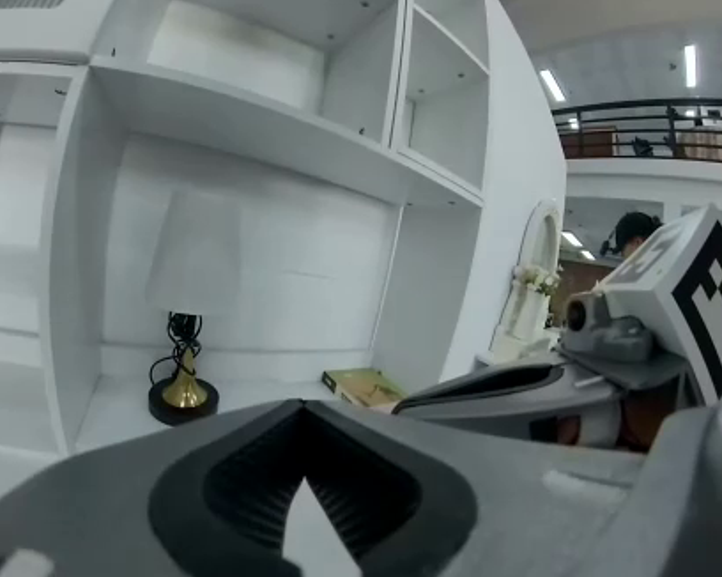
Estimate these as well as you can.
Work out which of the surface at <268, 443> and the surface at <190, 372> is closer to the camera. the surface at <268, 443>
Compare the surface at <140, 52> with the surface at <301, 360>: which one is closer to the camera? the surface at <140, 52>
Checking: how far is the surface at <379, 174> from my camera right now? about 0.480 meters
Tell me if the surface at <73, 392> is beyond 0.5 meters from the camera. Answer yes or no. no
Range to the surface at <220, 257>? about 0.339 meters
